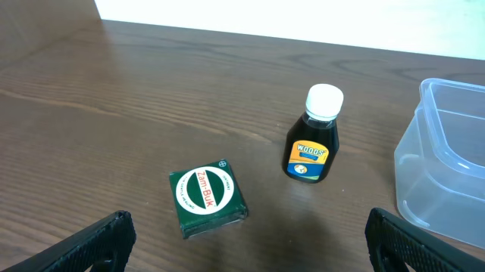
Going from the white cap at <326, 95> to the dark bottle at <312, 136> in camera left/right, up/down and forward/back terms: 0.6 cm left, 3.6 cm down and 2.1 cm forward.
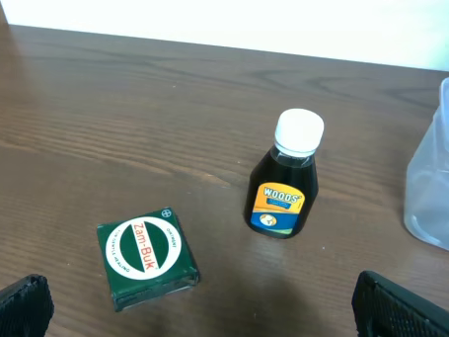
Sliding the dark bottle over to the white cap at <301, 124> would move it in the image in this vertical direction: up.
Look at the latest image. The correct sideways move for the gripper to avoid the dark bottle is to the left.
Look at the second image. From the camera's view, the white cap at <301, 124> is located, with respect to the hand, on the right.
